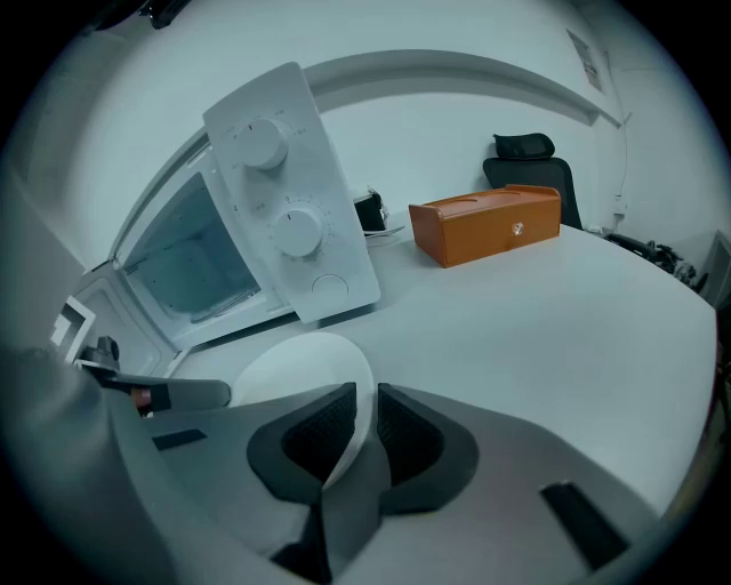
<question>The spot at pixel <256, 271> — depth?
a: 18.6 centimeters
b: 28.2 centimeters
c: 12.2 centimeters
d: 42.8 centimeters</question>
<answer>a: 18.6 centimeters</answer>
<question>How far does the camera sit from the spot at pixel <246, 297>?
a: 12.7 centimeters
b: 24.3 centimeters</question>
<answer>b: 24.3 centimeters</answer>
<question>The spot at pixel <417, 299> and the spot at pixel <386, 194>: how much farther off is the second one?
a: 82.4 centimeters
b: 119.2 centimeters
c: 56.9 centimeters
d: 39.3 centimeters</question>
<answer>c: 56.9 centimeters</answer>
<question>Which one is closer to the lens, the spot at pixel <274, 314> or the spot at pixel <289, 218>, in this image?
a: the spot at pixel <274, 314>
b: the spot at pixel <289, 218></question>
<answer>b: the spot at pixel <289, 218></answer>
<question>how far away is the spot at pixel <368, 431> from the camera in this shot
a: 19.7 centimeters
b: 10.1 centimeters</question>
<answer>b: 10.1 centimeters</answer>
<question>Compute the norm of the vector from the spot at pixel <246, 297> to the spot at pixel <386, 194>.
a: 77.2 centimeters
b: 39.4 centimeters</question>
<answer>a: 77.2 centimeters</answer>
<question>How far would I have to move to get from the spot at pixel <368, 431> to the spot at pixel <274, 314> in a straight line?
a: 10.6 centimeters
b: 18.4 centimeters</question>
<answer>b: 18.4 centimeters</answer>
